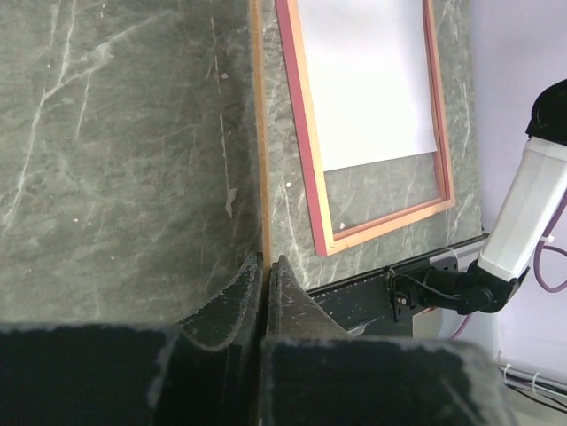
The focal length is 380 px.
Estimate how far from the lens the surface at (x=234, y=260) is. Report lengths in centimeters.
41.7 cm
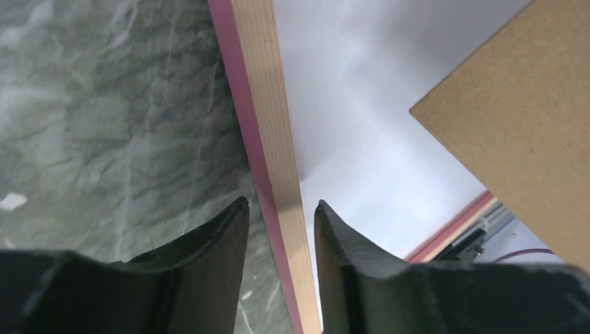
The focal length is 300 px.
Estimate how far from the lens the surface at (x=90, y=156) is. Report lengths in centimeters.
11.4 cm
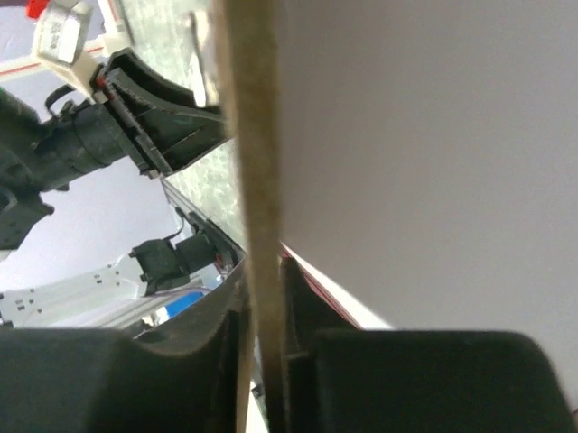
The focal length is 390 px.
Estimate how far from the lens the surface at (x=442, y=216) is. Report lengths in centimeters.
22.7 cm
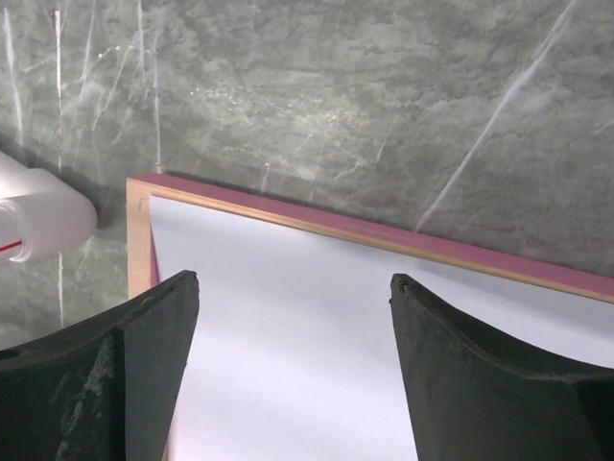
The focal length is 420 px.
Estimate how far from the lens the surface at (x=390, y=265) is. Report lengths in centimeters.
18.8 cm
